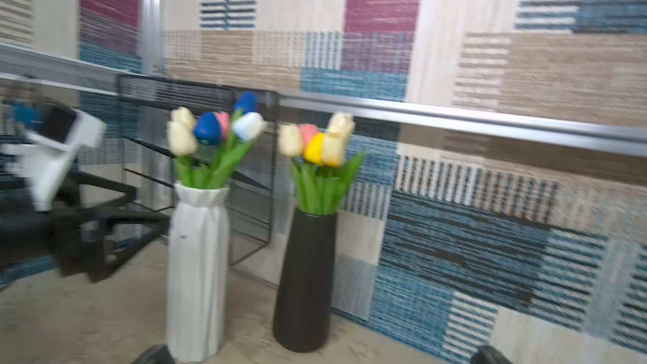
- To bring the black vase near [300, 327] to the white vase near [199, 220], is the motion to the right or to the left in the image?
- Left
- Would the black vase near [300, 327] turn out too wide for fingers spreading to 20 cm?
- No
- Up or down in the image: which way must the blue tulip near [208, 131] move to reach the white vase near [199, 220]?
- Down
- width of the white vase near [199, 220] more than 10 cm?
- No
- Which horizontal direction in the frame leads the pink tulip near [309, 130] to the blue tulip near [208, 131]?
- Left
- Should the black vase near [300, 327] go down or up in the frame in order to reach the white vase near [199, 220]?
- Up
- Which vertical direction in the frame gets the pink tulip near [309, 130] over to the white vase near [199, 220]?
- Down
